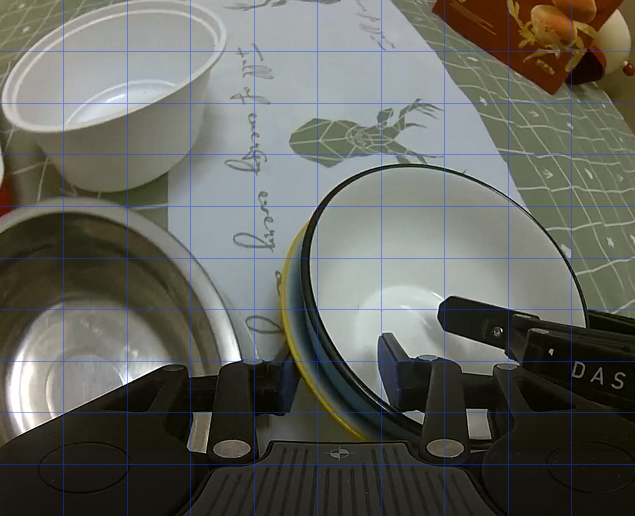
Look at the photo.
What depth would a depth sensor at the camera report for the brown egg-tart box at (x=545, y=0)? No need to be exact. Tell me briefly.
It's about 36 cm away.
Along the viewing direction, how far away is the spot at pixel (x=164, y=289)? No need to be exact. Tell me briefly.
Roughly 15 cm.
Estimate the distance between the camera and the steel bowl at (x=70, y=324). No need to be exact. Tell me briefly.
I'd say 17 cm.
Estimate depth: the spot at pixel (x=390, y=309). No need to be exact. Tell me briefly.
Roughly 19 cm.
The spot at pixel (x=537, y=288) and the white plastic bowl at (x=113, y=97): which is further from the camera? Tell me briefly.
Probably the white plastic bowl at (x=113, y=97).
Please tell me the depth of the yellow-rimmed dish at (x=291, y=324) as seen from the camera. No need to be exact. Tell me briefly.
14 cm.
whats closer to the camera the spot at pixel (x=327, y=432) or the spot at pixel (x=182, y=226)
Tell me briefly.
The spot at pixel (x=327, y=432), it seems.
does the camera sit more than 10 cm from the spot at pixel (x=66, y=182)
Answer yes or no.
Yes.
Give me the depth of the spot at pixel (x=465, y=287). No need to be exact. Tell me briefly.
The depth is 19 cm.
